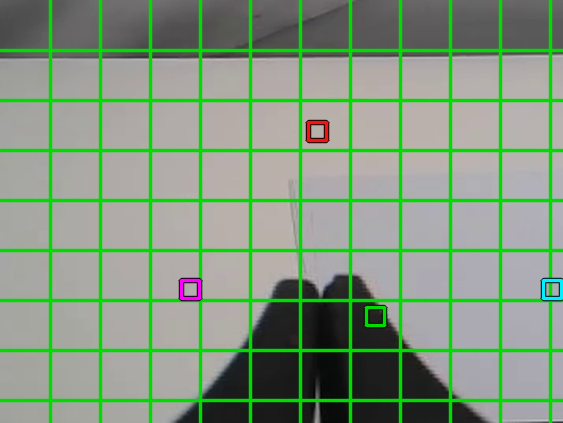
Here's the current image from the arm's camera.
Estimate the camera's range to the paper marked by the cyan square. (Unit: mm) 459 mm
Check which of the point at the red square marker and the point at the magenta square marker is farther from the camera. the point at the red square marker
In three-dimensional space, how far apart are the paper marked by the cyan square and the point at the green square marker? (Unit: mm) 387 mm
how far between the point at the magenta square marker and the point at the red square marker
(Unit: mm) 203 mm
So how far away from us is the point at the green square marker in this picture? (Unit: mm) 103 mm
